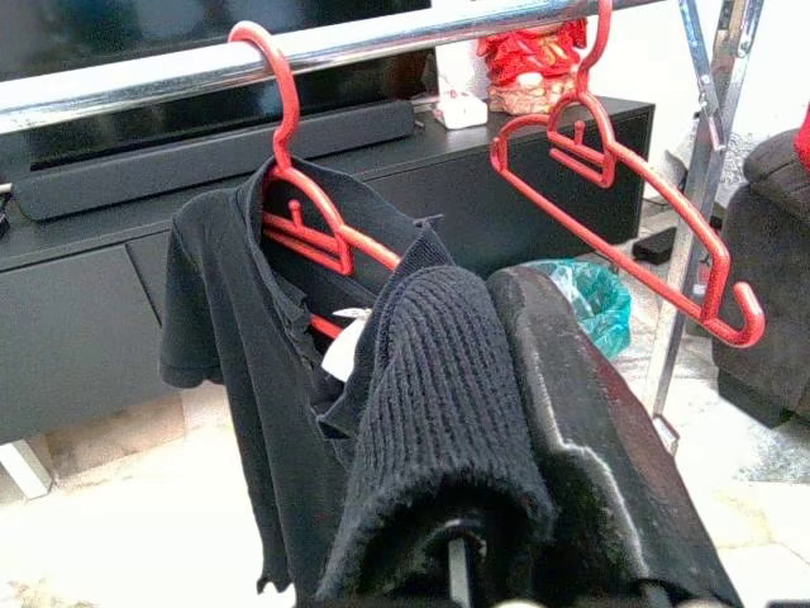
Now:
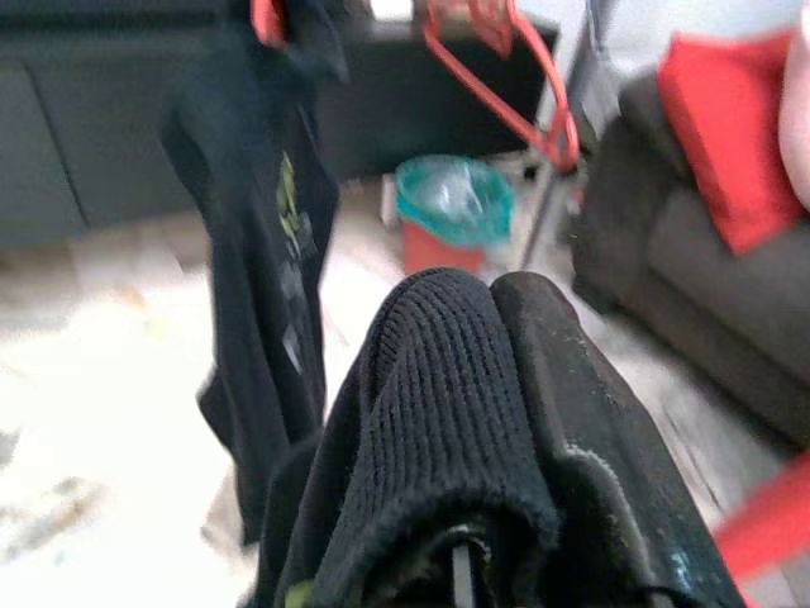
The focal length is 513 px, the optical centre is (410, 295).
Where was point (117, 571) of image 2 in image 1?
out of view
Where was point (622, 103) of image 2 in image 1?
[748, 173]
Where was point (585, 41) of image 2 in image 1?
[699, 130]
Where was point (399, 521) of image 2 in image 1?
on the gripper
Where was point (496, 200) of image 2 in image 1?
[608, 300]
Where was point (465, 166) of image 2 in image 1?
[565, 265]
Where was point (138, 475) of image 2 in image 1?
out of view
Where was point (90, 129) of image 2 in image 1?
hidden
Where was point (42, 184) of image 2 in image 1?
[139, 344]
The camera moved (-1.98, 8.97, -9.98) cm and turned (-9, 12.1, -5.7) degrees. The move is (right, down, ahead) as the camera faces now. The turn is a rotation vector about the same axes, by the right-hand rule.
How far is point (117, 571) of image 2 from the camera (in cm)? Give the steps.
Match in image 1: out of view, so can't triangulate
Depth ≈ 73.2 cm
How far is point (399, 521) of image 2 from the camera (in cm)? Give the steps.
Match in image 1: it moves with the camera, so can't triangulate
Depth ≈ 6.3 cm
